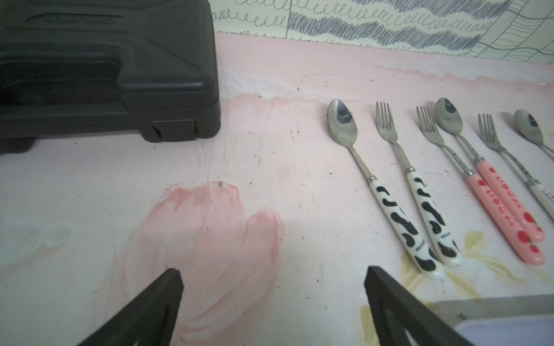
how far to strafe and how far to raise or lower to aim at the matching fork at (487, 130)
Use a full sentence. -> To aim the arm at the matching fork at (487, 130), jog it 11.3 inches right and 0.5 inches up.
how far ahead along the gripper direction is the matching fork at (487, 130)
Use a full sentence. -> The gripper's remaining advance to be level with the matching fork at (487, 130) is 7.6 inches.
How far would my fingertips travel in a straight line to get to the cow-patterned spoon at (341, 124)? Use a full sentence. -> The cow-patterned spoon at (341, 124) lies roughly 7.0 inches from the fingertips.
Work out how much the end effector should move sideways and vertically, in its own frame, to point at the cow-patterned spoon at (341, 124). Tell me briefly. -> Move 3.0 inches right and 1.2 inches up.
